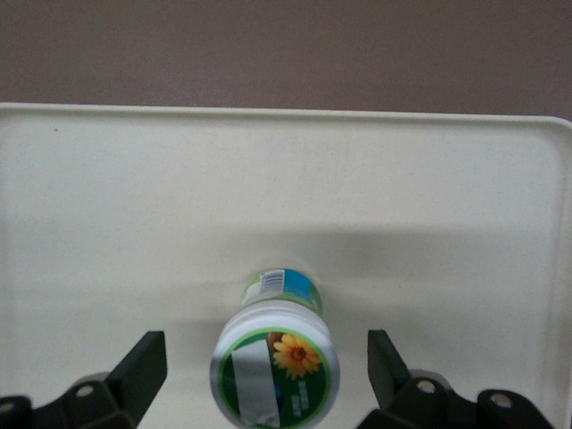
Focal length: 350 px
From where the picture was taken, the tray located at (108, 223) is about 0.216 m away.
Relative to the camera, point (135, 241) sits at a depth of 0.217 m.
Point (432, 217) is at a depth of 0.216 m.
